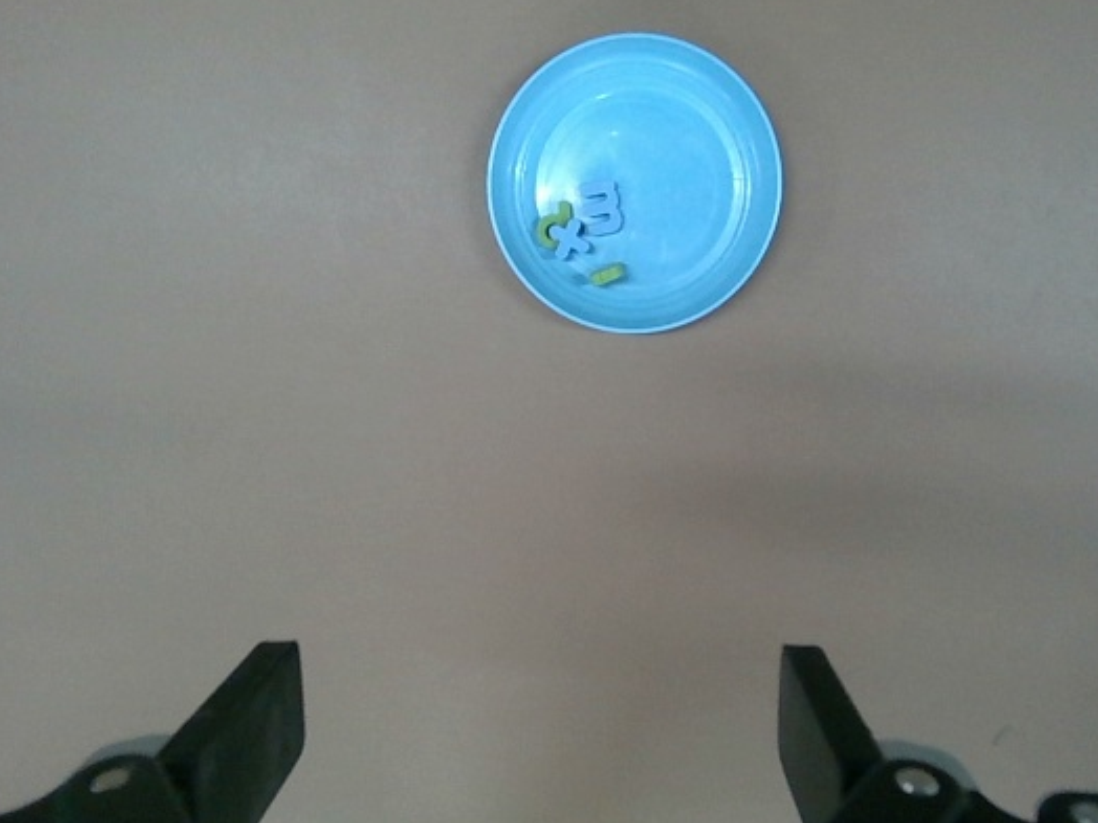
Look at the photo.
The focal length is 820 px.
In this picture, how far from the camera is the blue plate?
57.0 cm.
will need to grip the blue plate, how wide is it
19.9 cm.
